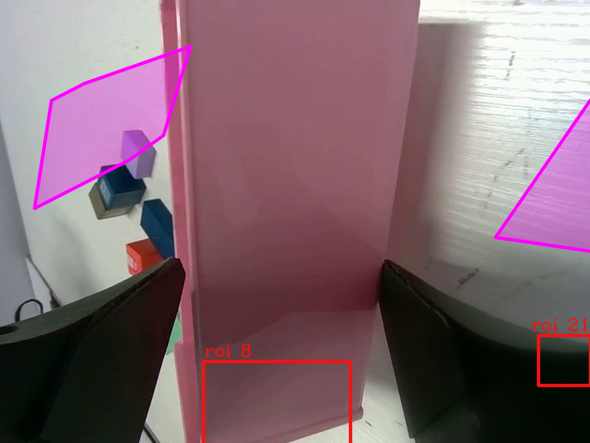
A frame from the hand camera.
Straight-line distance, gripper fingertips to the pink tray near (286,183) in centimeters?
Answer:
Around 4.5 cm
